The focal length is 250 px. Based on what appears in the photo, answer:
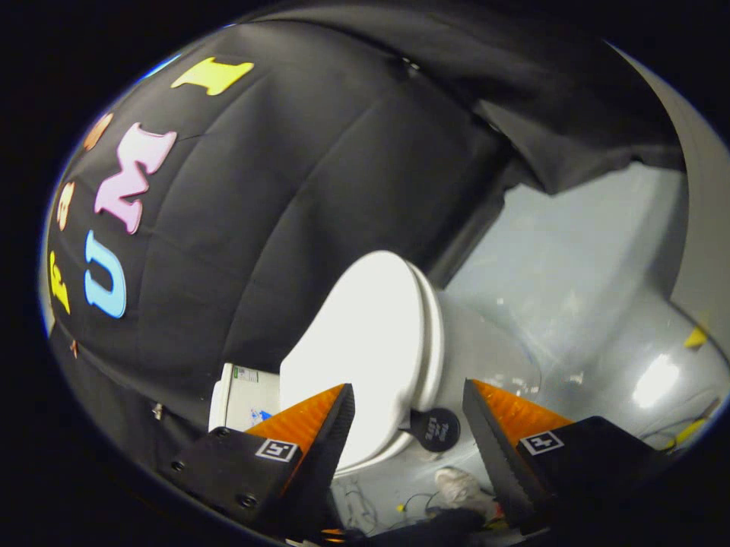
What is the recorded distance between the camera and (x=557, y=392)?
396 mm

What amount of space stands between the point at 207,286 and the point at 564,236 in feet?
3.670

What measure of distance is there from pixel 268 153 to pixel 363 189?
306mm

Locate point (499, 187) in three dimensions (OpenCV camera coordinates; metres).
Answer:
(0.484, -0.378, 0.775)

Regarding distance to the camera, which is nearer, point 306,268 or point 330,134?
point 330,134

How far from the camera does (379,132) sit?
0.598 m

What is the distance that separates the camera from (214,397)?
564 mm

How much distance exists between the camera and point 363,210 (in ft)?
2.326

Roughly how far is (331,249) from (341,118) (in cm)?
45.0

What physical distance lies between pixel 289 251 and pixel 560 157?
92.6 centimetres

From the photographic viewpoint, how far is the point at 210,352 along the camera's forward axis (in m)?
0.835

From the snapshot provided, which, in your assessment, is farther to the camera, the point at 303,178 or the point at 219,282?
the point at 219,282

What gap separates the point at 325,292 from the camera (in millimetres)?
816

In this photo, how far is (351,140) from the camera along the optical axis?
23.66 inches

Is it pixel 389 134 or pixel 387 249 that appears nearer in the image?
pixel 389 134

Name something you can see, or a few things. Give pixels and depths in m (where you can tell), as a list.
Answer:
- bowl [484,357]
- grey floor [598,304]: 0.397 m
- black cloth wall [278,190]: 0.637 m

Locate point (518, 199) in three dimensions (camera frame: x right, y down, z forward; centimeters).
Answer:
(52.2, -30.9, 71.7)

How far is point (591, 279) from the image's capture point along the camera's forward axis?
1.423ft
